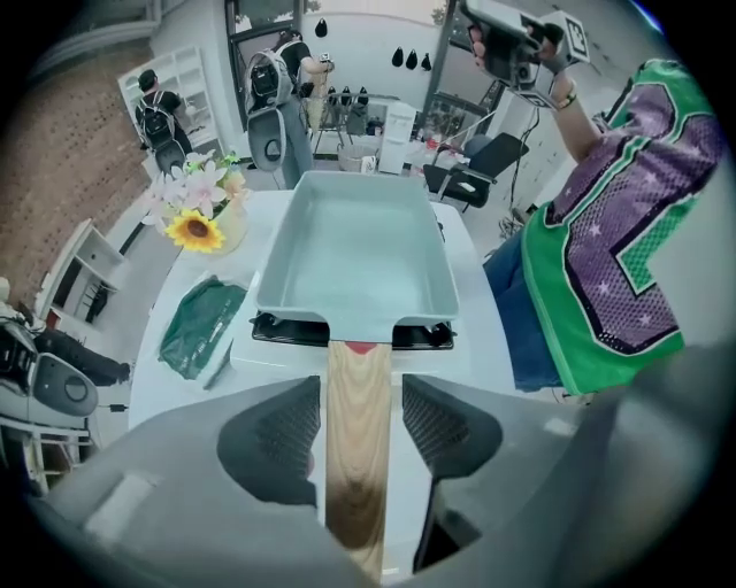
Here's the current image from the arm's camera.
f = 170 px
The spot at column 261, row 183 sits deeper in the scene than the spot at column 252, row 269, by 1.48 metres.
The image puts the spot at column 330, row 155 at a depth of 2.03 metres.
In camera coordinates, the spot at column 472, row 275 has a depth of 0.33 metres.
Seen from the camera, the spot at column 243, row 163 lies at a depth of 2.04 metres.
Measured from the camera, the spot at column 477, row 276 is 0.33 metres away.
